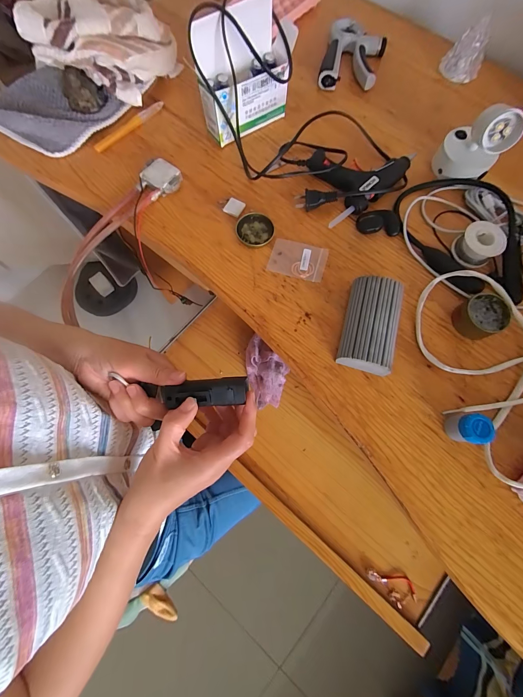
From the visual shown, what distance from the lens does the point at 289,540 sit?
62.39 inches

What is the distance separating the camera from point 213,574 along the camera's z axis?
1.501 m

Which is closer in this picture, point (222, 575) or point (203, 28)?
point (203, 28)

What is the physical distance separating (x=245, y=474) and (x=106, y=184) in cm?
45.6

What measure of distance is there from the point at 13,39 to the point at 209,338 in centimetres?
111.1

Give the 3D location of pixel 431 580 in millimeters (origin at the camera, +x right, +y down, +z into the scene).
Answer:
(219, 300, 365)

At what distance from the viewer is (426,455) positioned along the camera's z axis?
31.0cm

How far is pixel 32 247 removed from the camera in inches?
40.27

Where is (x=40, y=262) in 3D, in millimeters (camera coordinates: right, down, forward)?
(-846, -330, 1081)

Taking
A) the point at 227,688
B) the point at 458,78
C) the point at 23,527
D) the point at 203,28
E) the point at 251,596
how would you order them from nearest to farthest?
the point at 23,527
the point at 203,28
the point at 458,78
the point at 227,688
the point at 251,596

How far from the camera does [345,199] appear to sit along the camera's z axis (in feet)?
1.260

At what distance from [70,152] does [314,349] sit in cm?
45.9

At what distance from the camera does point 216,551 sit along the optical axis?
163.4 cm

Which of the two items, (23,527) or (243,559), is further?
(243,559)

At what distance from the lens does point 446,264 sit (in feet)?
1.176

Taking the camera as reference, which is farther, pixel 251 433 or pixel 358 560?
pixel 358 560

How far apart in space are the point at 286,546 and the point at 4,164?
6.409ft

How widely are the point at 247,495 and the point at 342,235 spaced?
1.454 feet

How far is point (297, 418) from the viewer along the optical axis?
1.397 feet

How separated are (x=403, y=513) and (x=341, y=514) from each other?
0.283 feet

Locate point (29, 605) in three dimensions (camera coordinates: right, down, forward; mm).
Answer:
(-150, 166, 182)

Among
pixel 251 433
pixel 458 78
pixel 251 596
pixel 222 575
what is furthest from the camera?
pixel 222 575

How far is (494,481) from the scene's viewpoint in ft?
0.995
